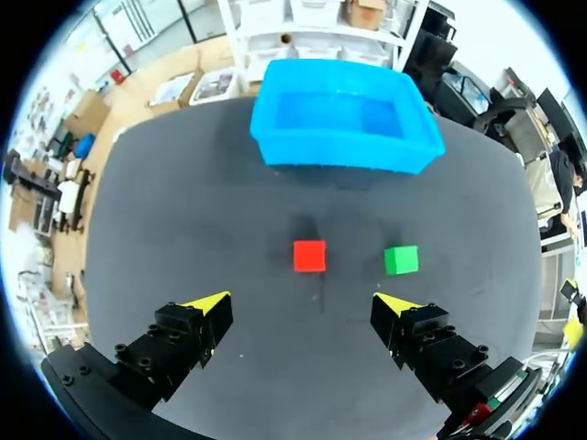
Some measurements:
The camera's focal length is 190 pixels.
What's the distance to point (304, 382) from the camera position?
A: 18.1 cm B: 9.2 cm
A
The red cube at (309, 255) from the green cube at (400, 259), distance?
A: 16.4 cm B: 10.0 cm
B
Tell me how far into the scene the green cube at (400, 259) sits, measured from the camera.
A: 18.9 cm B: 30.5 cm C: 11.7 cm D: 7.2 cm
A
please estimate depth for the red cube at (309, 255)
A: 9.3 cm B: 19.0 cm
B
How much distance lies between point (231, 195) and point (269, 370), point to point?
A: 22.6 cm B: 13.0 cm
A
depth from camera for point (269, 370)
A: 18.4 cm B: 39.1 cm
A
